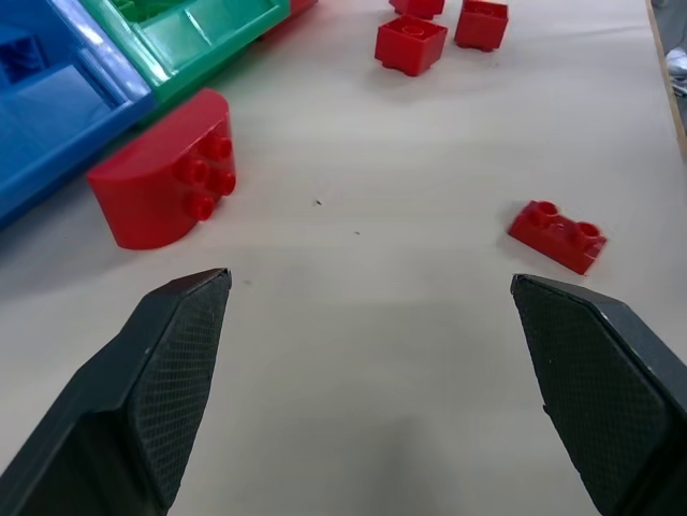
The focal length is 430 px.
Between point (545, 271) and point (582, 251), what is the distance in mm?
14

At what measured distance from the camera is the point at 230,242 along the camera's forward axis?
0.517 feet

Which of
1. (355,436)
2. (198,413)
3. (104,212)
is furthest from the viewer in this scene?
(104,212)

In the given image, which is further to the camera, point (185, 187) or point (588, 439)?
point (185, 187)

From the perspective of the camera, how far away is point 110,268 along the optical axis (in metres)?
0.15

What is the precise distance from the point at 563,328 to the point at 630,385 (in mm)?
19

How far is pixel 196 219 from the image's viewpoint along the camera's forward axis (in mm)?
158

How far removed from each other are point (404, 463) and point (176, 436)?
5.7cm

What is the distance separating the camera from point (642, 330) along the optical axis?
68 millimetres

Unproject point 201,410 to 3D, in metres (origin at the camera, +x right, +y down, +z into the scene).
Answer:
(-0.027, 0.029, 0.082)

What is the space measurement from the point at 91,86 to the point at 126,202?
0.05 meters

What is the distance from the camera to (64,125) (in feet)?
0.48

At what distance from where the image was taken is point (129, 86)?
0.16m

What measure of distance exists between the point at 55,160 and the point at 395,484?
5.73 inches

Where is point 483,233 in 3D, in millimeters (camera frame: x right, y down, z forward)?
(55, -10, 165)

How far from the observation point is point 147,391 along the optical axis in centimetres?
6.1

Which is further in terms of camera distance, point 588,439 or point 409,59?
point 409,59

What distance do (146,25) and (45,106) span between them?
2.46 inches

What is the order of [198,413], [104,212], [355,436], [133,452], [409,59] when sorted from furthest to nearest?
[409,59] → [104,212] → [355,436] → [198,413] → [133,452]

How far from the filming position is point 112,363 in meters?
0.06

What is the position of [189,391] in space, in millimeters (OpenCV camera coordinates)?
(-27, 24, 75)

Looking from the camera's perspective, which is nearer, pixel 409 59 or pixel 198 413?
pixel 198 413

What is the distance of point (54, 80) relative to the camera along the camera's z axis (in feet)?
0.48
